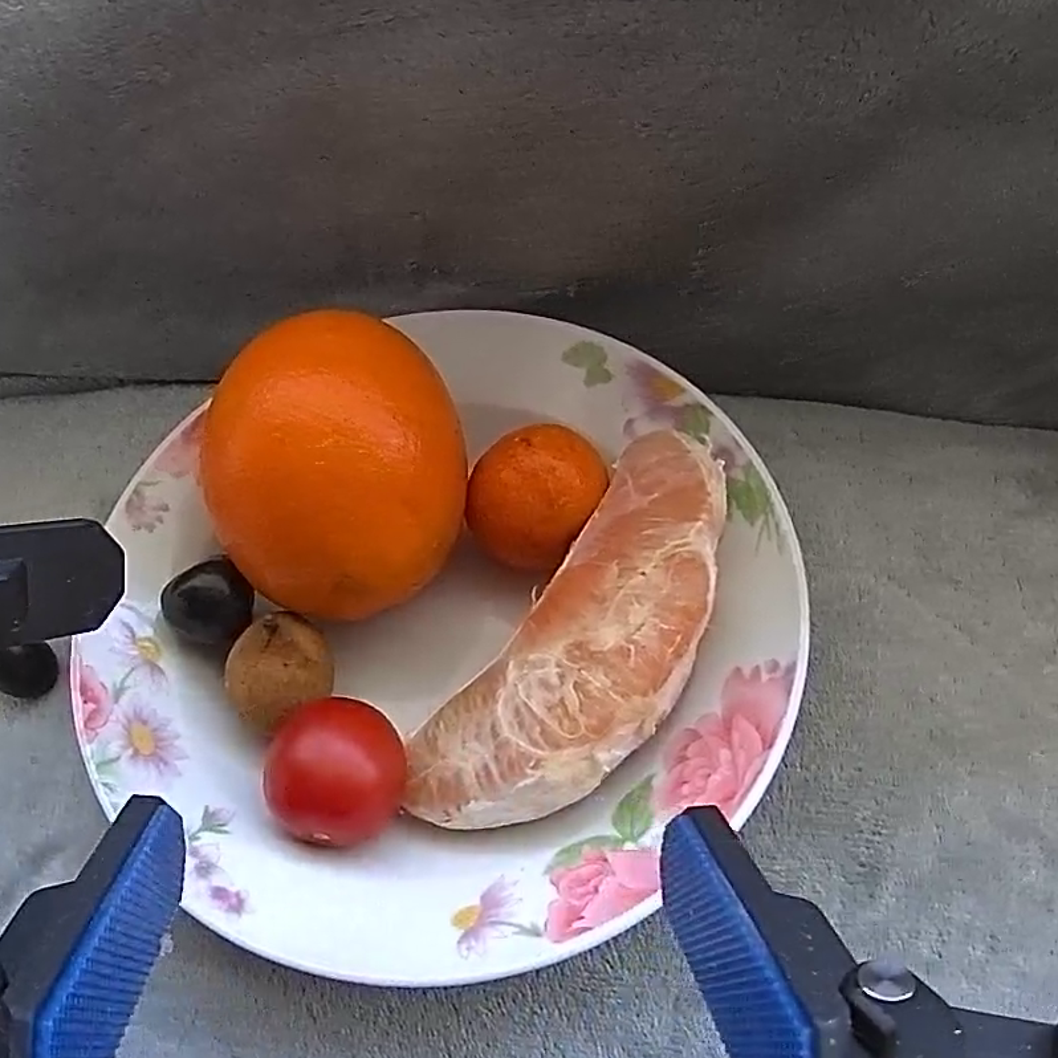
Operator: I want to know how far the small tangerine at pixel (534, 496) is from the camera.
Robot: About 0.191 meters.
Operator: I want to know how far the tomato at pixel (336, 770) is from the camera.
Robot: About 0.173 meters.
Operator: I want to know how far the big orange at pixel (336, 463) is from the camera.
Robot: About 0.175 meters.
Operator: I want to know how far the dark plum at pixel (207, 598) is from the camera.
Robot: About 0.197 meters.
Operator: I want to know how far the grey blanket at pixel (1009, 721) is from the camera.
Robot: About 0.176 meters.
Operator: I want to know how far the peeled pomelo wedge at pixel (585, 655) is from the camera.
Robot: About 0.167 meters.
